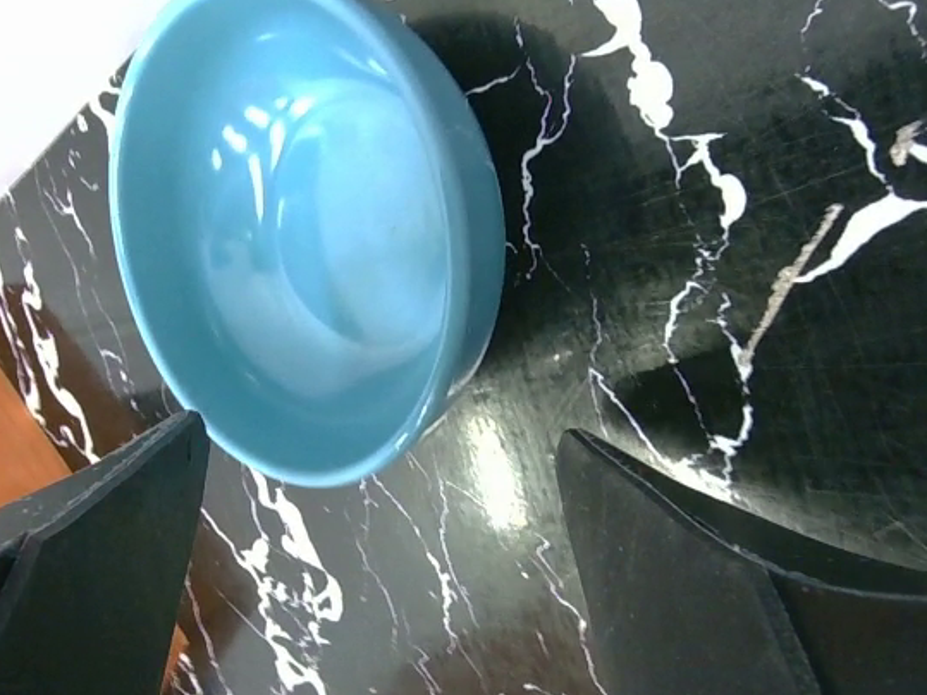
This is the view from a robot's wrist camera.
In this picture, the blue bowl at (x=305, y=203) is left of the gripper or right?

From what I can see, left.

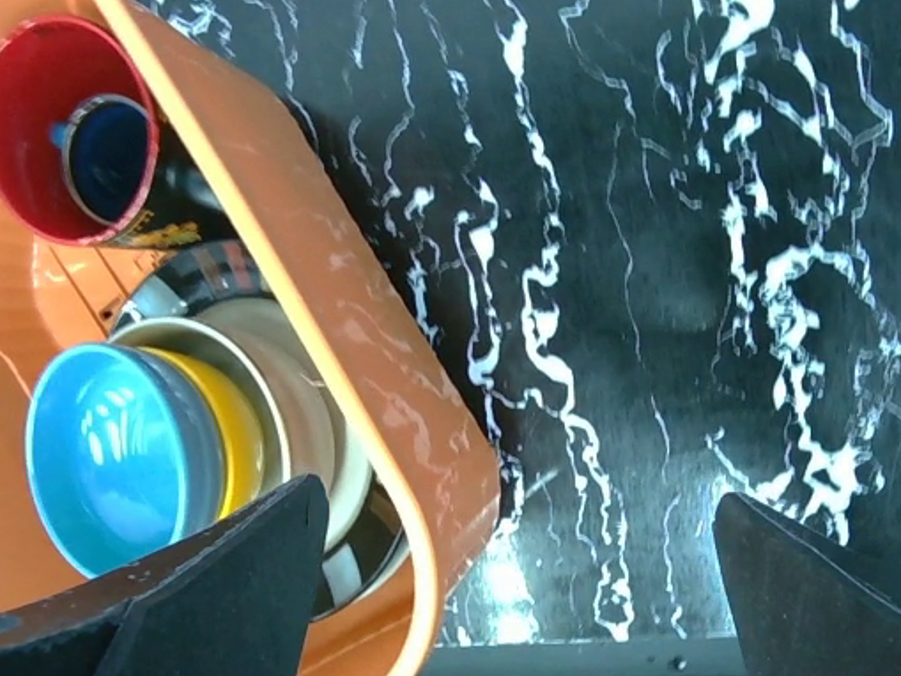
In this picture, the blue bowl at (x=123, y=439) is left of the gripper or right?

From what I can see, left.

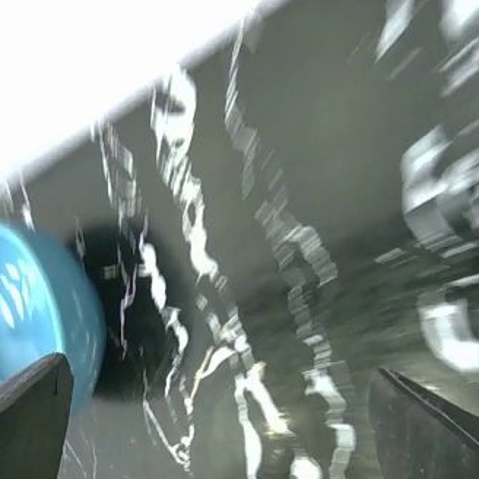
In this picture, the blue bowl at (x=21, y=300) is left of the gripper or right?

From what I can see, left.

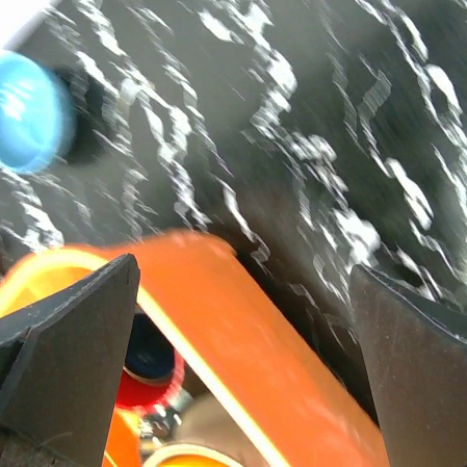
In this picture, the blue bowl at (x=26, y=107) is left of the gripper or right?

From what I can see, left.

